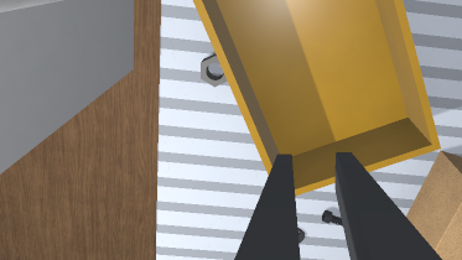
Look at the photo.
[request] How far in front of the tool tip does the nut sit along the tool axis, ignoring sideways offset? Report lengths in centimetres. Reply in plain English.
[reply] Close to 29.8 cm.
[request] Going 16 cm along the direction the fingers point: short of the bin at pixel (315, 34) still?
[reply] yes
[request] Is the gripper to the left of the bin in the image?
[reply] yes
